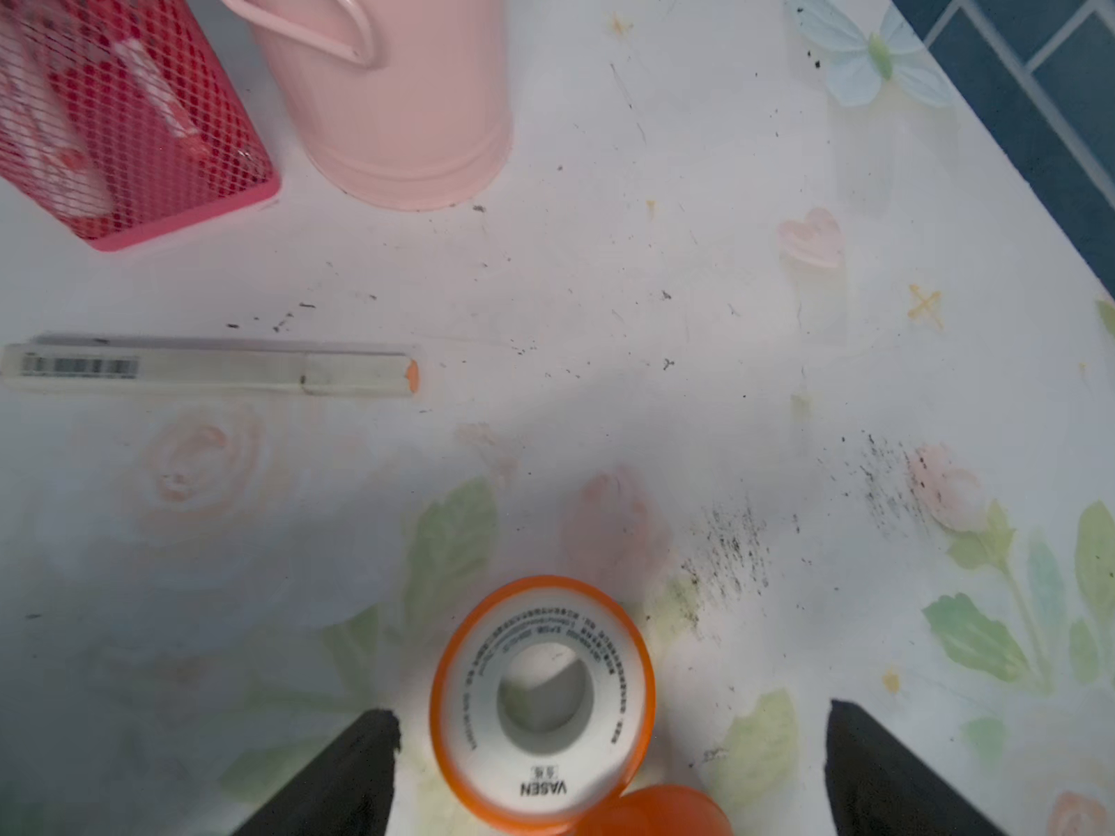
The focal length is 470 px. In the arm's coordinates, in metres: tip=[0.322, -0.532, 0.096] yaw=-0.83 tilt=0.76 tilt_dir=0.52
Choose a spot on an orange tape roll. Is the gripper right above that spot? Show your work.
Orange tape roll: pixel (541, 701)
Going straight down, the gripper lands at: (564, 655)
Gap right in the image ≈ -0.007 m
Gap up in the image ≈ -0.014 m
Image right, in the arm's axes = (cos(yaw), sin(yaw)) = (cos(-0.83), sin(-0.83)) = (0.675, -0.738)
Image up, in the arm's axes = (-sin(yaw), cos(yaw)) = (0.738, 0.675)
Move = gap right × image right + gap up × image up = -0.007 × (0.675, -0.738) + (-0.014) × (0.738, 0.675) = (-0.015, -0.004) m
Target = tip + move = (0.322, -0.532) + (-0.015, -0.004) = (0.307, -0.536) m
Distance to move = √((-0.015)² + (-0.004)²) = 0.016 m
Lined up (within 0.02 m)? 0.016 < 0.02, so yes
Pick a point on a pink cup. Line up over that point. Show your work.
Pink cup: pixel (395, 109)
Going straight down, the gripper lands at: (564, 655)
Gap right in the image ≈ -0.065 m
Gap up in the image ≈ 0.166 m
Image right, in the arm's axes = (cos(yaw), sin(yaw)) = (cos(-0.83), sin(-0.83)) = (0.675, -0.738)
Image up, in the arm's axes = (-sin(yaw), cos(yaw)) = (0.738, 0.675)
Move = gap right × image right + gap up × image up = -0.065 × (0.675, -0.738) + 0.166 × (0.738, 0.675) = (0.079, 0.160) m
Target = tip + move = (0.322, -0.532) + (0.079, 0.160) = (0.401, -0.372) m
Distance to move = √(0.079² + 0.160²) = 0.178 m
Lined up before the move (within 0.02 m)? 0.178 ≥ 0.02, so no
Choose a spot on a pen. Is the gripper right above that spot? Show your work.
Pen: pixel (208, 370)
Going straight down, the gripper lands at: (564, 655)
Gap right in the image ≈ -0.127 m
Gap up in the image ≈ 0.092 m
Image right, in the arm's axes = (cos(yaw), sin(yaw)) = (cos(-0.83), sin(-0.83)) = (0.675, -0.738)
Image up, in the arm's axes = (-sin(yaw), cos(yaw)) = (0.738, 0.675)
Move = gap right × image right + gap up × image up = -0.127 × (0.675, -0.738) + 0.092 × (0.738, 0.675) = (-0.018, 0.156) m
Target = tip + move = (0.322, -0.532) + (-0.018, 0.156) = (0.304, -0.376) m
Distance to move = √((-0.018)² + 0.156²) = 0.157 m
Lined up (within 0.02 m)? 0.157 ≥ 0.02, so no
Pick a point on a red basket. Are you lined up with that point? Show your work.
Red basket: pixel (100, 117)
Going straight down, the gripper lands at: (564, 655)
Gap right in the image ≈ -0.148 m
Gap up in the image ≈ 0.151 m
Image right, in the arm's axes = (cos(yaw), sin(yaw)) = (cos(-0.83), sin(-0.83)) = (0.675, -0.738)
Image up, in the arm's axes = (-sin(yaw), cos(yaw)) = (0.738, 0.675)
Move = gap right × image right + gap up × image up = -0.148 × (0.675, -0.738) + 0.151 × (0.738, 0.675) = (0.012, 0.211) m
Target = tip + move = (0.322, -0.532) + (0.012, 0.211) = (0.334, -0.321) m
Distance to move = √(0.012² + 0.211²) = 0.211 m
Lined up (within 0.02 m)? 0.211 ≥ 0.02, so no
